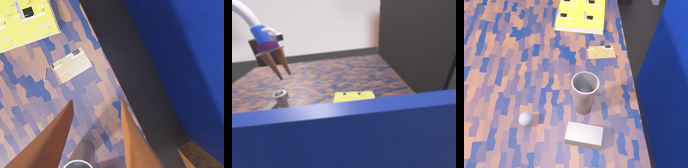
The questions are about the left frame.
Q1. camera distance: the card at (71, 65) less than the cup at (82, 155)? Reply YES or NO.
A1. NO

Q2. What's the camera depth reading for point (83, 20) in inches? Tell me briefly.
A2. Point (83, 20) appears at a camera distance of 15.7 inches.

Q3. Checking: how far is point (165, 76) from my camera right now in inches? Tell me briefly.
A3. Point (165, 76) has a depth from the camera of 47.8 inches.

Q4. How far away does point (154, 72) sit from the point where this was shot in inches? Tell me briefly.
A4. The z-distance from the camera to point (154, 72) is 53.4 inches.

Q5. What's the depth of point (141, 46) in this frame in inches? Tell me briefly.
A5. The camera sees point (141, 46) at a depth of 52.7 inches.

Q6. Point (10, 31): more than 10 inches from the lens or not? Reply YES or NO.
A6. YES

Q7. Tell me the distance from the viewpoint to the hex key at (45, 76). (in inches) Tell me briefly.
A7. The hex key at (45, 76) has a depth from the camera of 15.9 inches.

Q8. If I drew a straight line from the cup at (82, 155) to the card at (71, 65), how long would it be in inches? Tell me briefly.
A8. Measured in 3D, the distance from the cup at (82, 155) to the card at (71, 65) is 8.2 inches.

